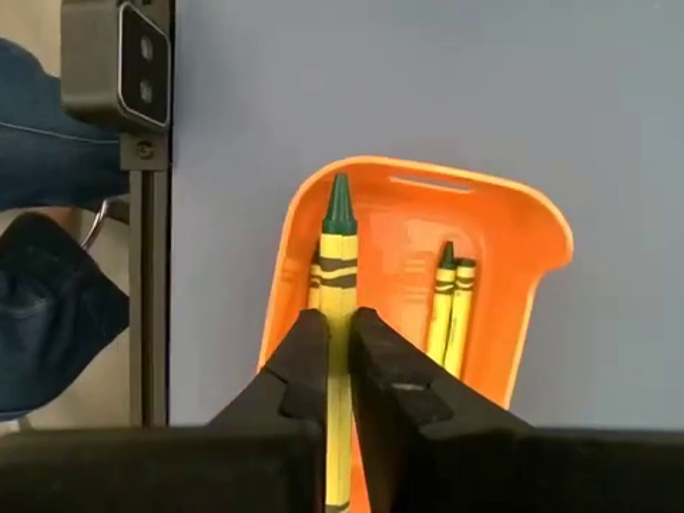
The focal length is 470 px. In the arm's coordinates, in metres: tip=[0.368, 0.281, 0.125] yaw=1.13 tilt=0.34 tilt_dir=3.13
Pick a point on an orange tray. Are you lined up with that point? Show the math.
Orange tray: at (527, 242)
Going straight down, the gripper lands at: (355, 280)
Error right in the picture ~ 0.069 m
Error up in the picture ~ 0.019 m
Picture right, in the arm's axes = (cos(yaw), sin(yaw)) = (cos(1.13), sin(1.13)) = (0.427, 0.904)
Picture up, in the arm's axes = (-sin(yaw), cos(yaw)) = (-0.904, 0.427)
Move = error right * picture right + error up * picture up = 0.069 * (0.427, 0.904) + 0.019 * (-0.904, 0.427) = (0.012, 0.070) m
Target = tip + move = (0.368, 0.281) + (0.012, 0.070) = (0.380, 0.351) m
Length of the move = sqrt(0.012**2 + 0.070**2) = 0.071 m
Lined up (within 0.02 m)? 0.071 >= 0.02, so no
